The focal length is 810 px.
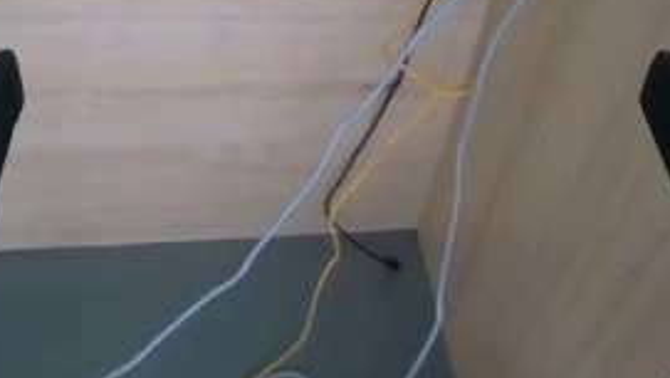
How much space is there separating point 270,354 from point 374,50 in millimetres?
420

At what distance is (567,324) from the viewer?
803 millimetres

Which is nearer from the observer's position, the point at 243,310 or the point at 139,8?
the point at 139,8

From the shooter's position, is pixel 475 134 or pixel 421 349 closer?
pixel 475 134

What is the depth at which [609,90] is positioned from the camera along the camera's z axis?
0.697m

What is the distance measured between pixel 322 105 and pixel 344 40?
103 millimetres

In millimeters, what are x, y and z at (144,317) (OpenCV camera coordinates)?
(-255, 172, 1085)

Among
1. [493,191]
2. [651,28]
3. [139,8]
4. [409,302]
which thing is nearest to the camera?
[651,28]

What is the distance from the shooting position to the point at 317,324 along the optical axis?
111.3 centimetres

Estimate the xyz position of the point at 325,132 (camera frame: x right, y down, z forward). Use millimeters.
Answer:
(-16, -68, 1029)

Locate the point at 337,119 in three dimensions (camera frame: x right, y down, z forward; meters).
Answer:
(-0.001, -0.082, 1.016)

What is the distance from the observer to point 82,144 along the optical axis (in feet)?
3.225

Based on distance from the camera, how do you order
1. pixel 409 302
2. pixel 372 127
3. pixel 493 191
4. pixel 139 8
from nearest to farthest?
pixel 139 8 < pixel 493 191 < pixel 372 127 < pixel 409 302

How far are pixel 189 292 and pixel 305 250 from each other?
0.564 ft

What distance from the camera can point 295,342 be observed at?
1096 millimetres

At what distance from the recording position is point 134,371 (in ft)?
3.436

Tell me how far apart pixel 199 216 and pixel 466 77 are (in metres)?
0.407

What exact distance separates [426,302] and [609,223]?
46.3cm

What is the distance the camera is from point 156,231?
1138 millimetres

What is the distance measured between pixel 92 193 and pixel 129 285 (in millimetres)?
137

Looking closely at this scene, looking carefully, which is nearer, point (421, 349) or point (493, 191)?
point (493, 191)

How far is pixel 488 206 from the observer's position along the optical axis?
954mm

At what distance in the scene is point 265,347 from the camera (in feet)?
3.564
